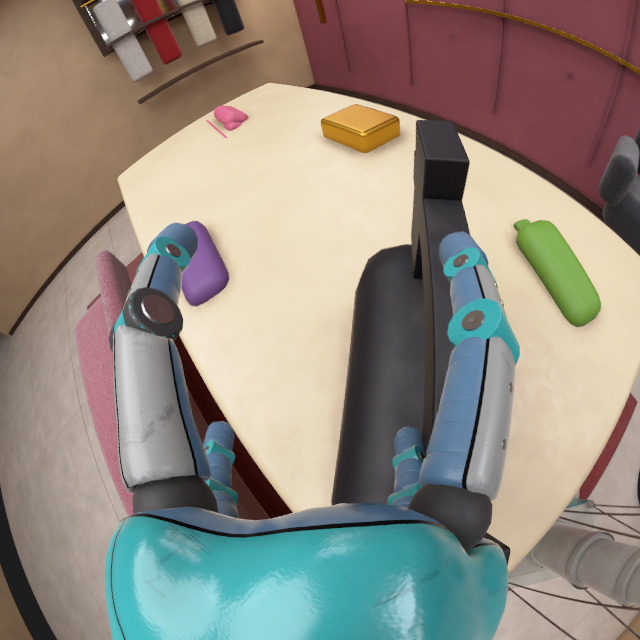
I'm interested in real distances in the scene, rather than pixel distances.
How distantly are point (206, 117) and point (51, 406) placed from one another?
2.293 metres

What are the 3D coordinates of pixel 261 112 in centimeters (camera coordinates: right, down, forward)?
(-22.8, -80.7, 92.3)

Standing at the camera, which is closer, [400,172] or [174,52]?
[400,172]

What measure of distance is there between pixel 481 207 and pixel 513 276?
17.7 centimetres

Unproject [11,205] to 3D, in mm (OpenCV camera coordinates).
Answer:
(-2918, -1083, 1484)

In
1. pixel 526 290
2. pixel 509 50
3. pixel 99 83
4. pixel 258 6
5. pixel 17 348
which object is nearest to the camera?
pixel 526 290

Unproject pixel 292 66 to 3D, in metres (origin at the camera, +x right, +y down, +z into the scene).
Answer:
(-0.316, -2.911, 2.459)

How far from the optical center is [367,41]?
70.31 inches

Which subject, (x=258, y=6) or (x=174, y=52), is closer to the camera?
(x=174, y=52)

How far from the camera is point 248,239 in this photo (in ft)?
1.937

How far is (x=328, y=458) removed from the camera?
1.229ft

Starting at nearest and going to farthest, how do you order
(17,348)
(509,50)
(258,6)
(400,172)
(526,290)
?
1. (526,290)
2. (400,172)
3. (509,50)
4. (258,6)
5. (17,348)

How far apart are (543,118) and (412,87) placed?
47.25 inches

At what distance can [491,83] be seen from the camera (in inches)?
53.03

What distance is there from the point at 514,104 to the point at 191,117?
9.520 ft

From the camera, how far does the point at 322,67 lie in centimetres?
246.2

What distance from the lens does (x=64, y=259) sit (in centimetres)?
226.0

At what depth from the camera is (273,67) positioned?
235.5 centimetres

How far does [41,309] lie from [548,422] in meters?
3.756

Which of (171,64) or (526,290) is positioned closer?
(526,290)

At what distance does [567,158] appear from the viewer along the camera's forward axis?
1.286m

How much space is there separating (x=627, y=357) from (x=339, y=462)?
0.548m

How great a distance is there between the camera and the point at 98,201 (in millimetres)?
2208
